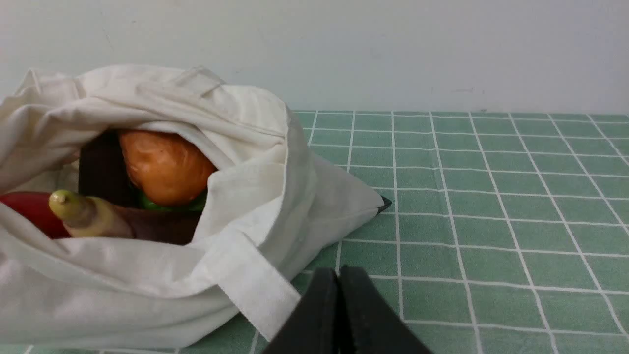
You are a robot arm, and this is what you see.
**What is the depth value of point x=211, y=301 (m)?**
About 0.243 metres.

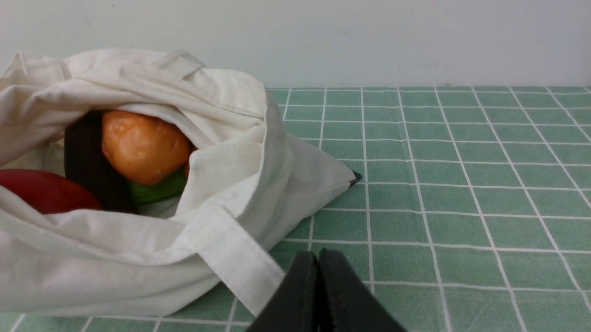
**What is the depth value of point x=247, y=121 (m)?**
About 0.288 metres.

